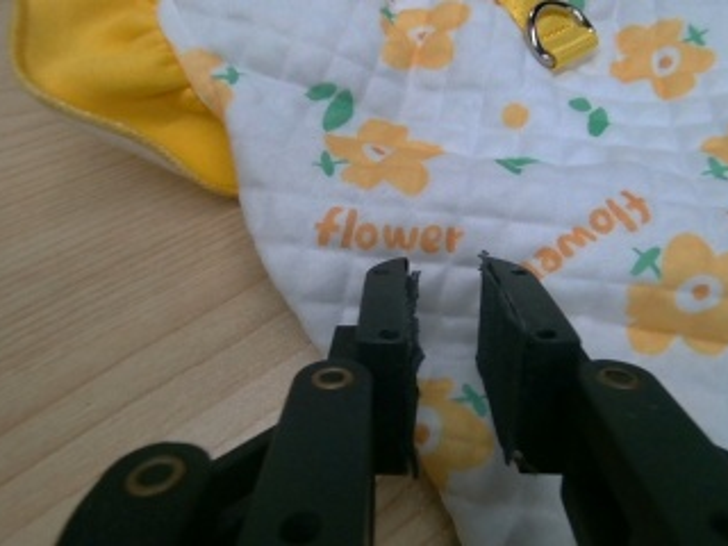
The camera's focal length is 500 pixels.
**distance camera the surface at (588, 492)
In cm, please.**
6.8 cm

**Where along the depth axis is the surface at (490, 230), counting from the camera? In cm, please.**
9.8 cm

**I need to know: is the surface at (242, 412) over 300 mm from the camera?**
no

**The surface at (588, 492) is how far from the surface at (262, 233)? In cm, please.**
7.5 cm

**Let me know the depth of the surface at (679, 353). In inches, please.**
3.5 in

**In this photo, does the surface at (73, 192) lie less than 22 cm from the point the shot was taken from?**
yes

